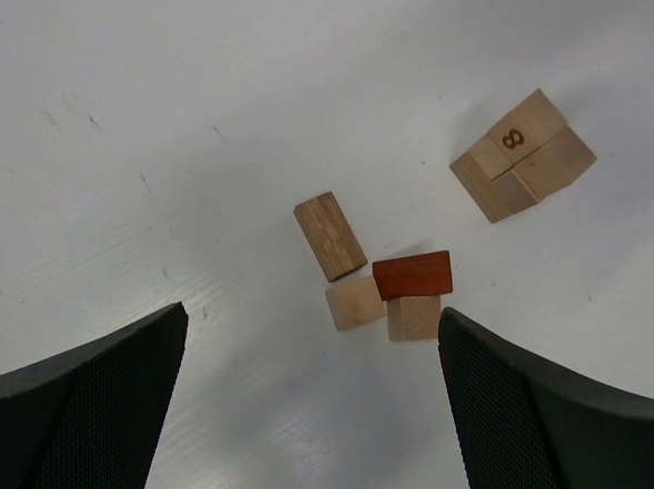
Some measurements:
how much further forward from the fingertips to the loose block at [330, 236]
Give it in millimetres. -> 133 millimetres
